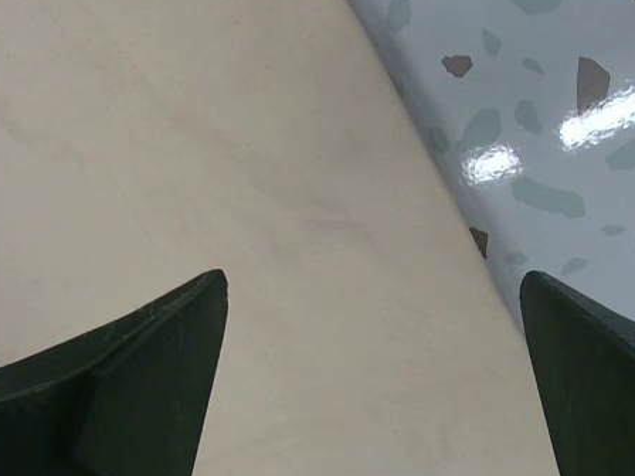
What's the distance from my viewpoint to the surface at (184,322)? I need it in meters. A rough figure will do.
0.12
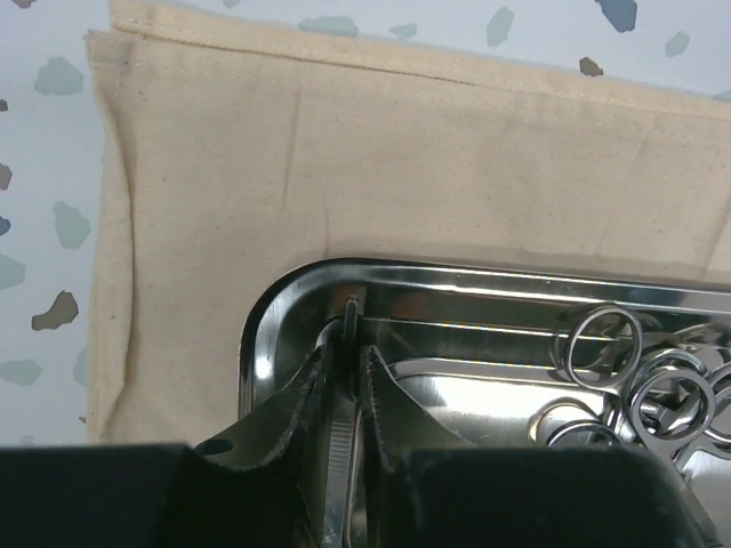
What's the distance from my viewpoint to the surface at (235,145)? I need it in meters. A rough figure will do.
0.14
